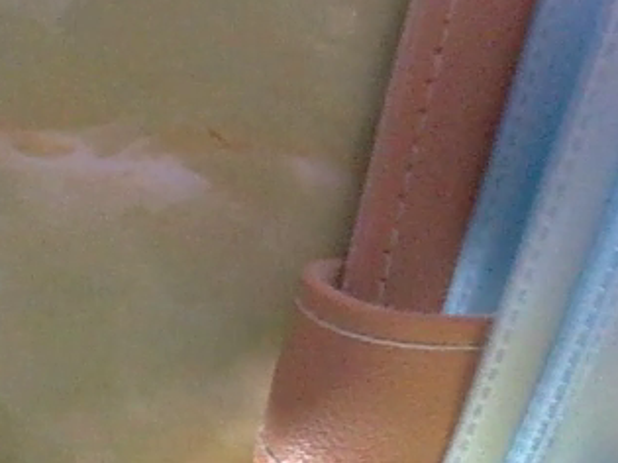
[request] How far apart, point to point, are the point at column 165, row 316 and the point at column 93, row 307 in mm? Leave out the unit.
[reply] 7
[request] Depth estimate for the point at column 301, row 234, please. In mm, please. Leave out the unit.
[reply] 75
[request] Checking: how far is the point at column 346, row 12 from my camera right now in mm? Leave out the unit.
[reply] 70
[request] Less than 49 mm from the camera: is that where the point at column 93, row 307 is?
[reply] No
